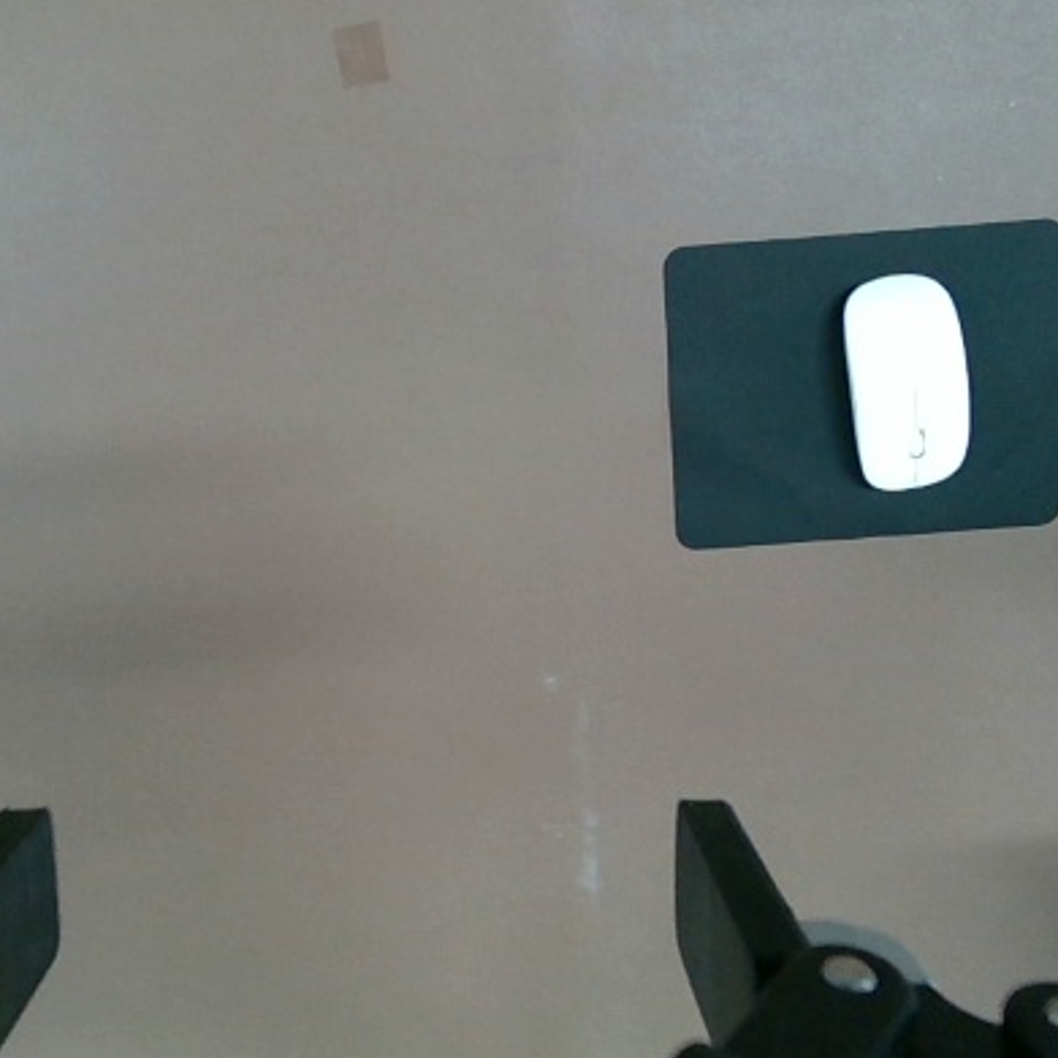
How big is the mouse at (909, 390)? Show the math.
True span ≈ 11.0 cm
Opposite edges: (896, 274), (921, 487)
Apparent span = √((921 - 896)² + (487 - 274)²) = 214 px
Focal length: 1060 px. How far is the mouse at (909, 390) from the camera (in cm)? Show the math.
Distance = focal length × true span / apparent span = 1060 × 11.0 / 214 = 54.5 cm
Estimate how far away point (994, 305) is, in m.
0.541
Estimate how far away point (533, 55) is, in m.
0.526
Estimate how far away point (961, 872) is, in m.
0.595
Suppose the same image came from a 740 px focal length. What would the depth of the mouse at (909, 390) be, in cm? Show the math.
Distance = focal length × true span / apparent span = 740 × 11.0 / 214 = 38.0 cm
